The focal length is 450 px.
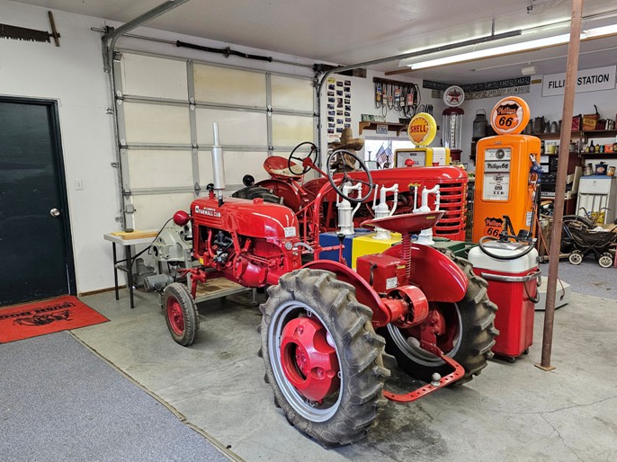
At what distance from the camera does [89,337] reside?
379 cm

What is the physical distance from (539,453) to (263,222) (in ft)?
7.69

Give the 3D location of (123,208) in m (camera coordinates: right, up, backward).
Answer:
(-2.07, 0.24, -5.20)

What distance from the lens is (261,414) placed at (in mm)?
2526

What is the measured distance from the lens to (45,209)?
15.9 feet

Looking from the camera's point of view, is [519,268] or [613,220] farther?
[613,220]

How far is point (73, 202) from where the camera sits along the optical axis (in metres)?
4.91

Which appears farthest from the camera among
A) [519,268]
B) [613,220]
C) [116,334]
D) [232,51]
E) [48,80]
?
[613,220]

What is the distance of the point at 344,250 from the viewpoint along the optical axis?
12.8 feet

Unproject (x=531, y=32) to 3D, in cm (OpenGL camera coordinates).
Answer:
(272, 242, -551)

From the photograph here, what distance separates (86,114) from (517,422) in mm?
4867

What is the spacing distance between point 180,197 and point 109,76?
152 cm

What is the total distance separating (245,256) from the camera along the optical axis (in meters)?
3.78

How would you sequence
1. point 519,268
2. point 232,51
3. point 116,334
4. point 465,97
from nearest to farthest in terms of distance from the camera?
point 519,268 → point 116,334 → point 232,51 → point 465,97

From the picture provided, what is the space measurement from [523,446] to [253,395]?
1502mm

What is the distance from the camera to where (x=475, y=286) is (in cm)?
255

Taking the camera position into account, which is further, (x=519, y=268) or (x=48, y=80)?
(x=48, y=80)

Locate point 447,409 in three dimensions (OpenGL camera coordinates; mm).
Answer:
(788, -1011, -2521)

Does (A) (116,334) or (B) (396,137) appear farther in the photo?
(B) (396,137)

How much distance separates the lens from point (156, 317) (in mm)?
4257

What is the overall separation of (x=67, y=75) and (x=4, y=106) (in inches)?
25.8

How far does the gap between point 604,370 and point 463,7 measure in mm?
3753

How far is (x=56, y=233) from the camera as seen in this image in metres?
4.93
